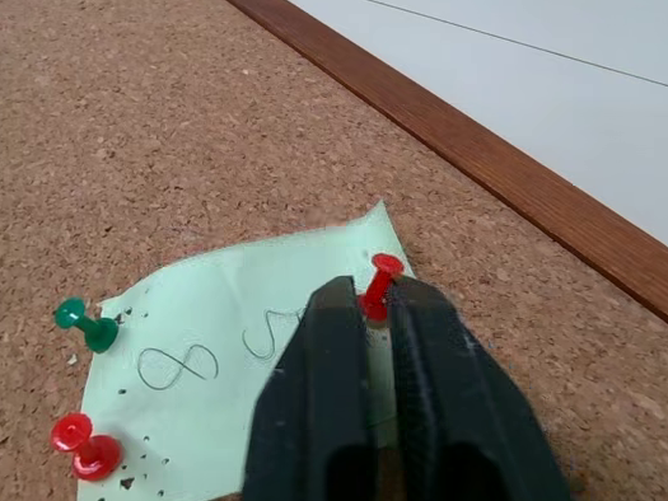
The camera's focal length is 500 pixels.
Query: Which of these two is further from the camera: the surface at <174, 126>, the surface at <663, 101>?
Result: The surface at <663, 101>
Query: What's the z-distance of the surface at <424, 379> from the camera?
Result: About 6.8 centimetres
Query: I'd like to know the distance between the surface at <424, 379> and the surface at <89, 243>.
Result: About 9.6 centimetres
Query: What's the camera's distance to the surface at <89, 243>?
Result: About 12.5 centimetres
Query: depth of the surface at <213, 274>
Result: About 11.4 centimetres
